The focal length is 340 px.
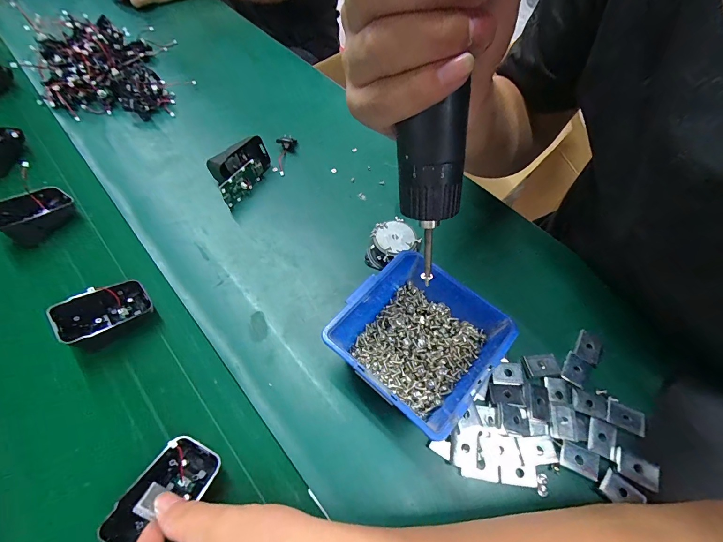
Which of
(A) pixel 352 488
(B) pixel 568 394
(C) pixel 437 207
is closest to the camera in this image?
(C) pixel 437 207

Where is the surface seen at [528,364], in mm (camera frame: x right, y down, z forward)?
(149, 83, 301)

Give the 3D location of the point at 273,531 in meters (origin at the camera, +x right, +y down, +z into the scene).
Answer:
(-0.046, 0.137, 0.176)

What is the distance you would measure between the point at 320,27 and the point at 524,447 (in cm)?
96.7

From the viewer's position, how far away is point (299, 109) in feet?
1.555

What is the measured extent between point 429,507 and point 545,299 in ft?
0.722

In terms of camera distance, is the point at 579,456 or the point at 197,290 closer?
the point at 579,456

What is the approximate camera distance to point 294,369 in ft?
0.972

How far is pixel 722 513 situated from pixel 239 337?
34.3cm

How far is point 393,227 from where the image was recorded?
0.345 metres

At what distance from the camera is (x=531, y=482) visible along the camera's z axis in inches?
9.98

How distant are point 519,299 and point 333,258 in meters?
0.198

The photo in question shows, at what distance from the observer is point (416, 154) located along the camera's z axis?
0.534ft

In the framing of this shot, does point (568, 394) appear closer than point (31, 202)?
Yes

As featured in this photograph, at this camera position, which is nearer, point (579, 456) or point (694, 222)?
point (694, 222)

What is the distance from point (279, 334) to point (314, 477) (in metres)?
0.120

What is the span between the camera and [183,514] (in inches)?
7.70

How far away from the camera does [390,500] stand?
253mm

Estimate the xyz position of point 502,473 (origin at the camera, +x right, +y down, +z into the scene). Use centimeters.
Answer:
(10.8, 15.5, 25.7)

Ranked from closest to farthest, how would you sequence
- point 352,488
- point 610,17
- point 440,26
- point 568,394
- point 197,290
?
point 440,26 → point 610,17 → point 352,488 → point 568,394 → point 197,290

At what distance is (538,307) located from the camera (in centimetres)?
33.9

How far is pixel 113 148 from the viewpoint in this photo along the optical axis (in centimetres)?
42.2

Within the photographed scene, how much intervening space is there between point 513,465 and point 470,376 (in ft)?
0.236
